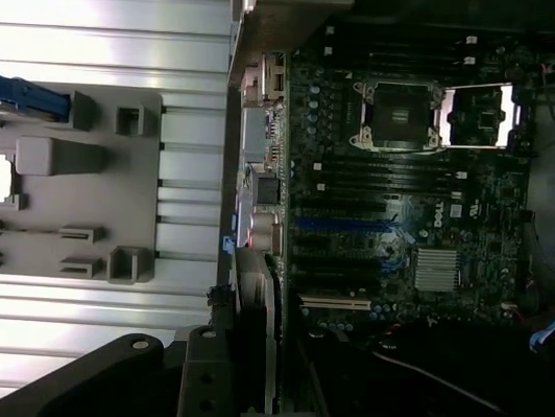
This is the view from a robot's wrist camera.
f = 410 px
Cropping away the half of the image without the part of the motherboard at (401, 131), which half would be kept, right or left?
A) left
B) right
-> B
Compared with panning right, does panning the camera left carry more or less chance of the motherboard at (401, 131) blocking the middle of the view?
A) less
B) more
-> A
